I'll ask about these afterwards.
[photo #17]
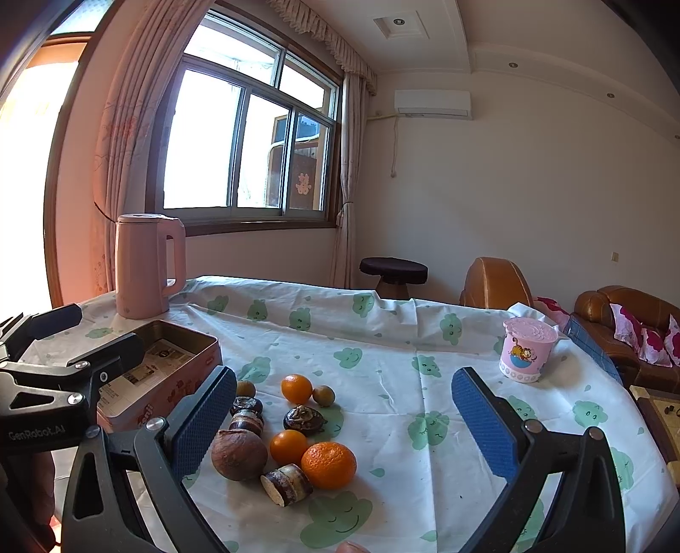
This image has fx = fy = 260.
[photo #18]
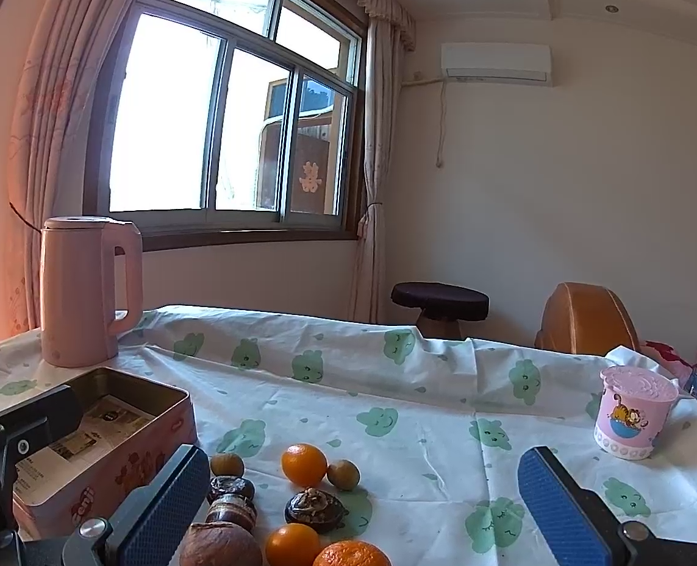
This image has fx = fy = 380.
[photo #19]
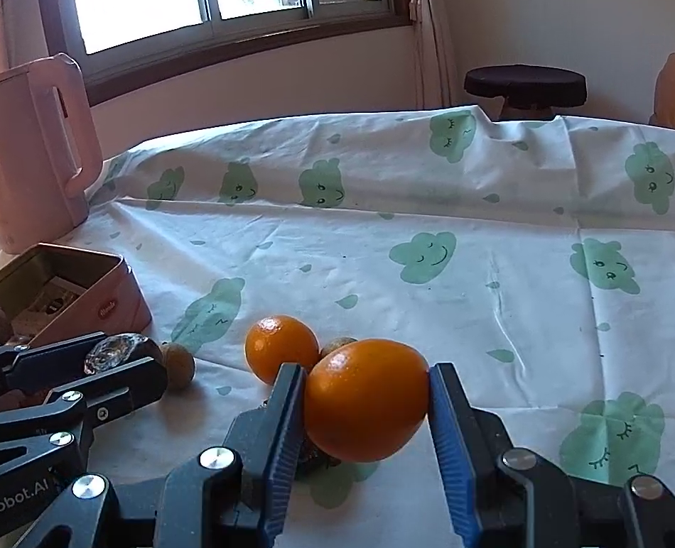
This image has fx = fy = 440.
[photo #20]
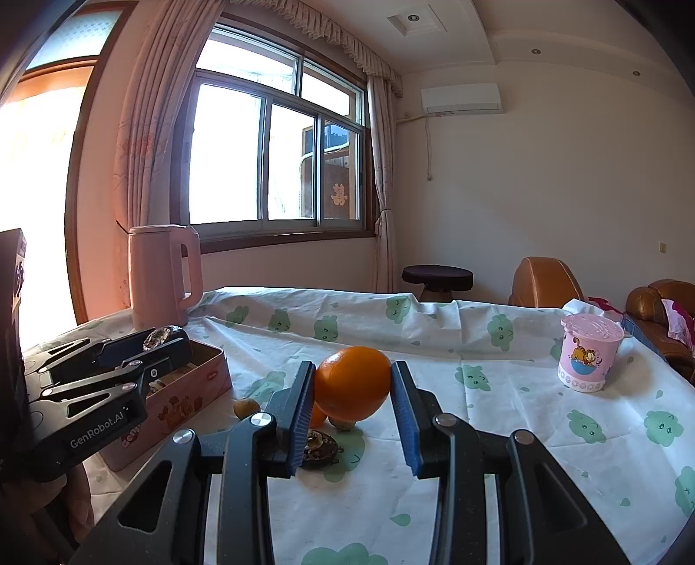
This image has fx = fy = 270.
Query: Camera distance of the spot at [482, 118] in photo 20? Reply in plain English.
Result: The distance between the camera and the spot at [482, 118] in photo 20 comes out to 72.9in.
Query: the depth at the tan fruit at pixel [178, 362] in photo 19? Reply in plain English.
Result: Measured from the camera, the tan fruit at pixel [178, 362] in photo 19 is 8.5in away.
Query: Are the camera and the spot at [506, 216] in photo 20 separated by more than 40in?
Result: Yep
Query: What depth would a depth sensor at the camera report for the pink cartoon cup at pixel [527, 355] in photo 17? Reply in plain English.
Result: The camera sees the pink cartoon cup at pixel [527, 355] in photo 17 at a depth of 12.8in.
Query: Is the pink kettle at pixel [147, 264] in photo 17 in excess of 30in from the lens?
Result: Nope
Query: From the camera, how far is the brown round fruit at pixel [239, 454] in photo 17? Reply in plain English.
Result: The brown round fruit at pixel [239, 454] in photo 17 has a depth from the camera of 6.4in.
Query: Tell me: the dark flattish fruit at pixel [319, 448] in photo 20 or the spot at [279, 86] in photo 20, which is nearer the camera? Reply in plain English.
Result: Of the dark flattish fruit at pixel [319, 448] in photo 20 and the spot at [279, 86] in photo 20, the camera is closer to the dark flattish fruit at pixel [319, 448] in photo 20.
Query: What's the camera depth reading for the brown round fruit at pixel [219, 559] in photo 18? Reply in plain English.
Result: The image puts the brown round fruit at pixel [219, 559] in photo 18 at a depth of 5.8in.
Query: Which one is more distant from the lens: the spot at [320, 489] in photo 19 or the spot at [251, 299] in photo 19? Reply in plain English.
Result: Seen from the camera, of the spot at [320, 489] in photo 19 and the spot at [251, 299] in photo 19 the further one is the spot at [251, 299] in photo 19.
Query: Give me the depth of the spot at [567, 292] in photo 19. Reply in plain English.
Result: By my estimate, the spot at [567, 292] in photo 19 is 9.2in from the camera.
